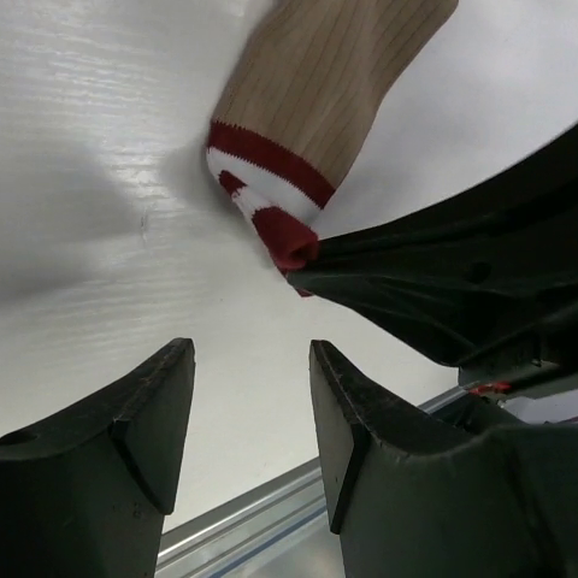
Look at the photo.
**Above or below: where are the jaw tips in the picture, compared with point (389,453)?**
The jaw tips appear above point (389,453) in the picture.

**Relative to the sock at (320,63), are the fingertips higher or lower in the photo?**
In the photo, the fingertips appear lower than the sock at (320,63).

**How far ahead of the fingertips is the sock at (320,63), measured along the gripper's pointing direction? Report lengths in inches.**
4.0 inches forward.

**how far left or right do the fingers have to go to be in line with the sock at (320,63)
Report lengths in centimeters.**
Roughly 2.6 centimeters to the right.

